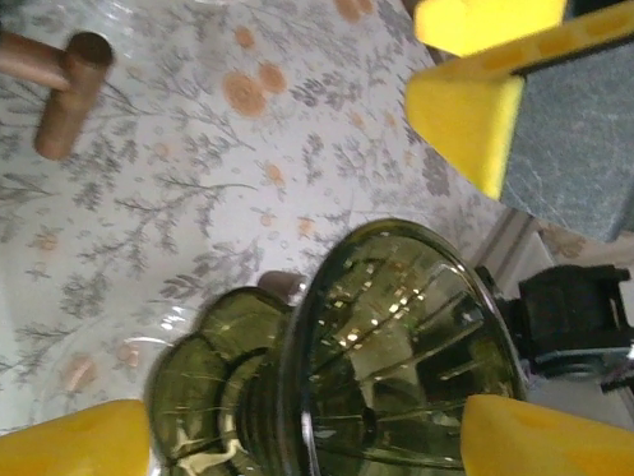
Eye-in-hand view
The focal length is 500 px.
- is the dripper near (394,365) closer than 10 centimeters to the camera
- No.
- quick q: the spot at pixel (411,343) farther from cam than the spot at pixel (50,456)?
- Yes.
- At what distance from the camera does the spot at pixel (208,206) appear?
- Approximately 33.1 centimeters.
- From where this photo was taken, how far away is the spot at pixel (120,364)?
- Approximately 26.2 centimeters.
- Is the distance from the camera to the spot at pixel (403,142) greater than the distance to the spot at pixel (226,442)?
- Yes.
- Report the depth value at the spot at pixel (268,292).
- Approximately 19.7 centimeters.
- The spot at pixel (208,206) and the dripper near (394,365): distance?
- Approximately 19.3 centimeters.
